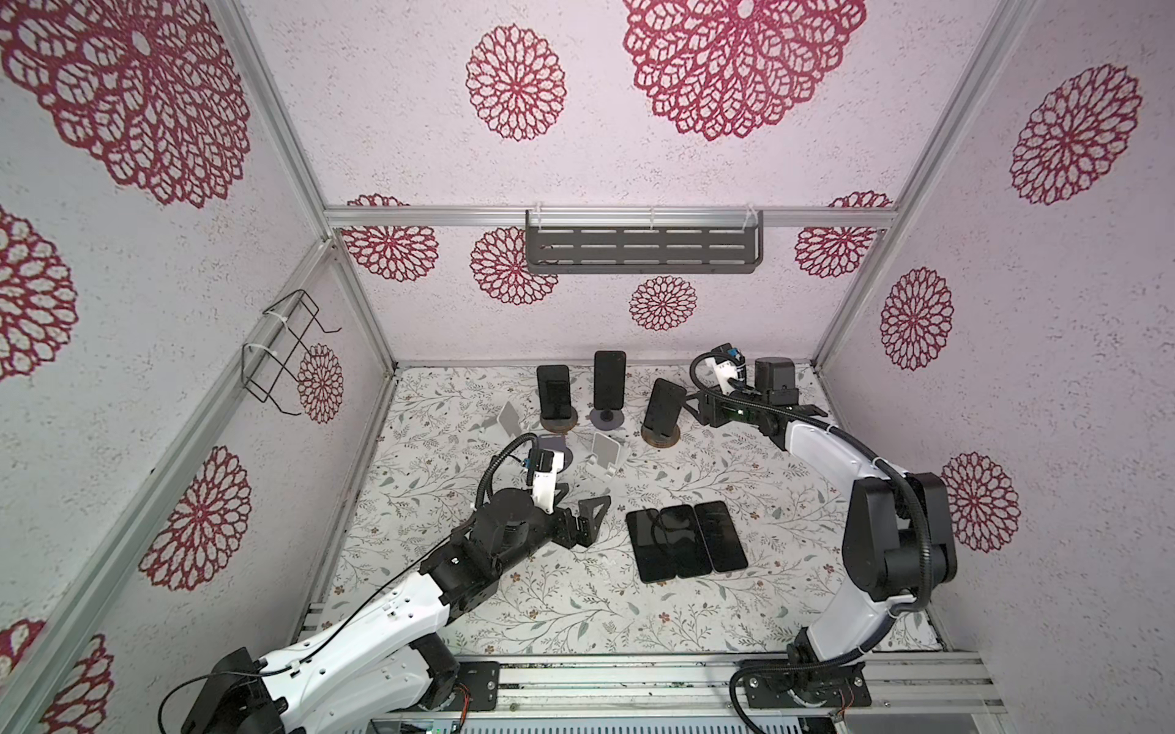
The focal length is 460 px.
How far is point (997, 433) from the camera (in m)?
0.756
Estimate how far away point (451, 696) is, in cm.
73.3
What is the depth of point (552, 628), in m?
0.818
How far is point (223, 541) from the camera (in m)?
0.708
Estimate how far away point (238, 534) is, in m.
0.742
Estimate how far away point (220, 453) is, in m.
0.705
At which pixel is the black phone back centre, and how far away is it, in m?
(610, 371), 1.021 m
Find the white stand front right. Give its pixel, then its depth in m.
(603, 460), 0.991 m
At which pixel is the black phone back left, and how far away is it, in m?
(555, 392), 1.155 m
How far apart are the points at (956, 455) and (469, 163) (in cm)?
106.9
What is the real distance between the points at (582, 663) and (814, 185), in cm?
101.9
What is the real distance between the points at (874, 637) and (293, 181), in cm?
120.8
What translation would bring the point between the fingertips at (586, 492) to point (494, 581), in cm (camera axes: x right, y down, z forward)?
-11.7, 7.8, -18.1
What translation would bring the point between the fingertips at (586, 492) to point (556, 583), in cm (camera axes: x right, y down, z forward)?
-5.7, 19.5, 11.0
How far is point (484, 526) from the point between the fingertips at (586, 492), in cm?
23.9
